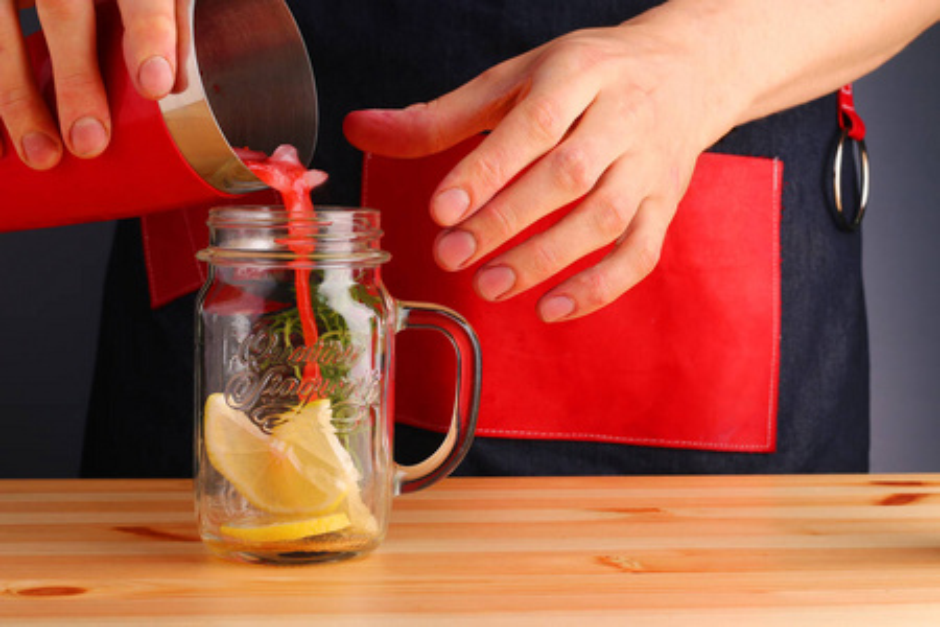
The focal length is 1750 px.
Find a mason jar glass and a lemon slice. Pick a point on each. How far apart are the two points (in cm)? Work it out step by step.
Mason jar glass: at (308, 387), depth: about 65.5 cm
Lemon slice: at (280, 458), depth: about 64.3 cm
Difference in the image plane: about 2.7 cm
Depth difference = 65.5 - 64.3 = 1.2 cm
Distance = sqrt(difference in the image plane^2 + depth difference^2) = sqrt(2.7^2 + 1.2^2) = 3.0 cm
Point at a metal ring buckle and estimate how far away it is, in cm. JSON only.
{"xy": [861, 182], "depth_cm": 93.9}
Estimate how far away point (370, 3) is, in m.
0.877
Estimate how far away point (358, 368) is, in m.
0.667
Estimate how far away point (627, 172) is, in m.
0.742
